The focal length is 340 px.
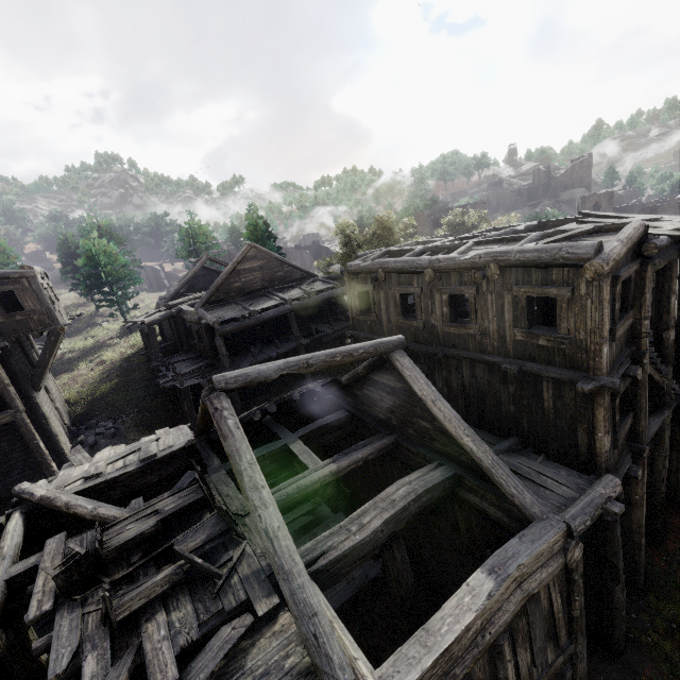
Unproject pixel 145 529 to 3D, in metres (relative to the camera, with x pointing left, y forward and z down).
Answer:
(4.06, 7.08, 3.95)

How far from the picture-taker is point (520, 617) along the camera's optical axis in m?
5.84

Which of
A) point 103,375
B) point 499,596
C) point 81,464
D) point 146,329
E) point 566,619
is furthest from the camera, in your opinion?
point 103,375

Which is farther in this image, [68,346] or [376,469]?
[68,346]

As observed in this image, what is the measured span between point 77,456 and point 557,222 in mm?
19982

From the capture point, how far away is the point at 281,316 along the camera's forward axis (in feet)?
66.2

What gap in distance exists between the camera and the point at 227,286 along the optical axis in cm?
2066

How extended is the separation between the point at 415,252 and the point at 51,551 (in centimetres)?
1348

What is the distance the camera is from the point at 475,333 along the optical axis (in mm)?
9898

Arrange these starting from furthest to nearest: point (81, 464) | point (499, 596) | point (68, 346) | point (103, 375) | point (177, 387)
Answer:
1. point (68, 346)
2. point (103, 375)
3. point (177, 387)
4. point (81, 464)
5. point (499, 596)

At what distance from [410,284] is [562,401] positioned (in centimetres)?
559

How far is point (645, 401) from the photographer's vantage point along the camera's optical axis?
29.6 feet

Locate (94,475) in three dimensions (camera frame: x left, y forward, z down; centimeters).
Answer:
(736, 1018, 406)

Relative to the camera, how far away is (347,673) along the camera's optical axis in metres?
4.52

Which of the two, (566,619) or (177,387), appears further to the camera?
(177,387)

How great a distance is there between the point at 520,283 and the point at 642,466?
644 centimetres

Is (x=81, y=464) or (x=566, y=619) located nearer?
(x=566, y=619)

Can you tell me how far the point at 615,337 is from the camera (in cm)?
775

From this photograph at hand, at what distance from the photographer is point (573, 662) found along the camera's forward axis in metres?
7.29

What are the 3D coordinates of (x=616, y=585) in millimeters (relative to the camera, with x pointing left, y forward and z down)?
(-6678, 8203, 5934)

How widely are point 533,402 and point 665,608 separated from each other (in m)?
7.67

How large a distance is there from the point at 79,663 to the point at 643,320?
13185 millimetres

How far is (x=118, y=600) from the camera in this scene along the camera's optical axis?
564cm
